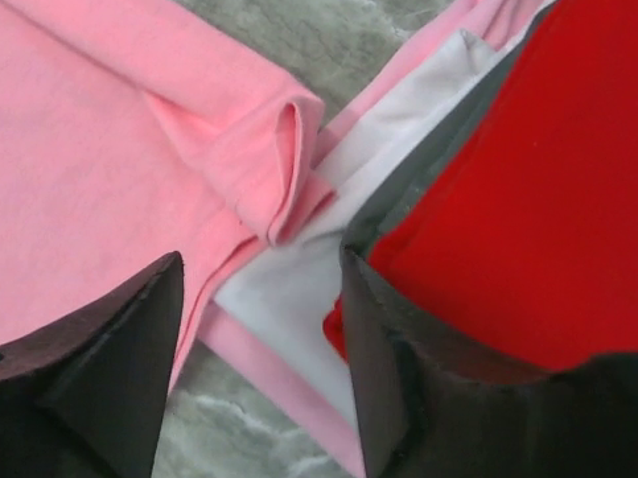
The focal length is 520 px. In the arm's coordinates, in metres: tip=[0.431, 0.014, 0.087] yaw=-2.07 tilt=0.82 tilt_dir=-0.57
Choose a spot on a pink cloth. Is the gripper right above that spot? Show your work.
Pink cloth: at (58, 131)
Spot straight below the gripper: (258, 250)
Gap right in the image ≈ -0.081 m
Gap up in the image ≈ 0.045 m
Image right, in the arm's axes = (cos(yaw), sin(yaw)) = (cos(-2.07), sin(-2.07)) = (-0.479, -0.878)
Image up, in the arm's axes = (-sin(yaw), cos(yaw)) = (0.878, -0.479)
Move = gap right × image right + gap up × image up = -0.081 × (-0.479, -0.878) + 0.045 × (0.878, -0.479) = (0.078, 0.050) m
New position = tip + move = (0.431, 0.014) + (0.078, 0.050) = (0.509, 0.064) m
Length of the move = √(0.078² + 0.050²) = 0.093 m
Lined up (within 0.02 m)? 0.093 ≥ 0.02, so no
